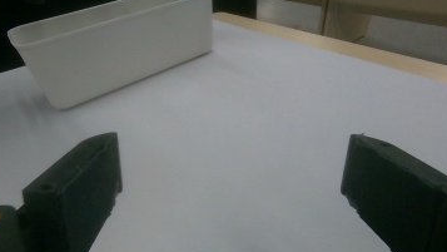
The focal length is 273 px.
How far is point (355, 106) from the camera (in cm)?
30.5
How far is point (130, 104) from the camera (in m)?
0.355
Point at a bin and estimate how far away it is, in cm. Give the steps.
Position in the image: (115, 39)
Opposite edges: (31, 70), (212, 22)
Size in the image = √((212 - 31)² + (70 - 22)²) = 187 px
Physical size ≈ 25.7 cm
Distance from the camera = focal length · physical size / size in the image = 273 · 25.7 / 187 = 37.5 cm
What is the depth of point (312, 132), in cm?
27.9
